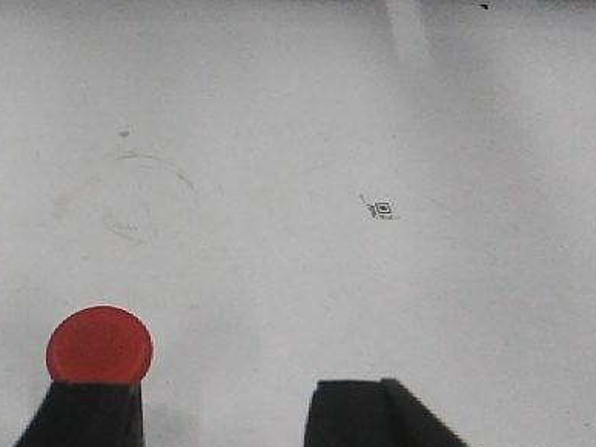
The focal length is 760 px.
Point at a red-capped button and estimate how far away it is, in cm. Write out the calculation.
Position in the image: (100, 346)
Edges: (50, 342), (153, 347)
Apparent size = sqrt((153 - 50)**2 + (347 - 342)**2) = 103 px
Real size ~ 3.7 cm
Depth = focal length * real size / apparent size = 760 * 3.7 / 103 = 27.3 cm
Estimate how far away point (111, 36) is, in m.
0.527
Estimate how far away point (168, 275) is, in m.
0.396
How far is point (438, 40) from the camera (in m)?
0.553
